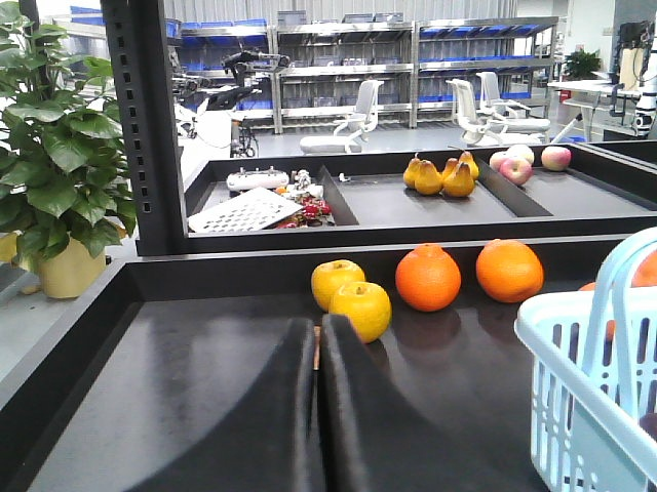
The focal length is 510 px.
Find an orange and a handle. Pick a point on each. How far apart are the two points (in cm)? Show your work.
Orange: at (427, 276), depth ≈ 71.0 cm
Handle: at (619, 267), depth ≈ 31.2 cm
Gap in the image plane ≈ 5.5 cm
Depth gap = 71.0 − 31.2 = 39.8 cm
Straight-line distance = √(gap in the image plane² + depth gap²) = √(5.5² + 39.8²) = 40.2 cm
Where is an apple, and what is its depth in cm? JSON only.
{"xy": [555, 158], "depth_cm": 148.7}
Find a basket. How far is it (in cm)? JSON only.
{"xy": [593, 386], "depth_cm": 32.4}
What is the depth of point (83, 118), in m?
1.979
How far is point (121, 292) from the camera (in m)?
0.749
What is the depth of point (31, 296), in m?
2.270
